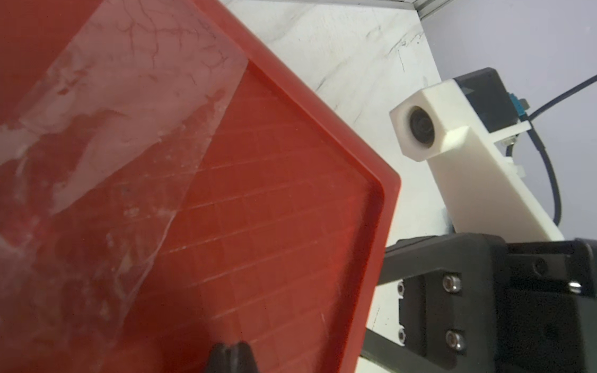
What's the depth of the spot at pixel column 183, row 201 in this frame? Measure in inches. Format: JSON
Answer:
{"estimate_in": 4.0}
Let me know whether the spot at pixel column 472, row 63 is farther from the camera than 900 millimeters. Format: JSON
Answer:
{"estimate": false}
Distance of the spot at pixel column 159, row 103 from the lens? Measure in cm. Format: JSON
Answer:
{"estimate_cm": 10.2}
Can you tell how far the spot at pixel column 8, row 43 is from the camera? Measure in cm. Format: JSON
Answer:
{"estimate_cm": 7.9}
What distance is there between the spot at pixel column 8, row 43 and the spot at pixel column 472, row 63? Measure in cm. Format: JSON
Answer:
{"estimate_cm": 75.0}
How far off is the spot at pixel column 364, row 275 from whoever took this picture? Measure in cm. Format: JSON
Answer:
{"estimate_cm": 13.6}
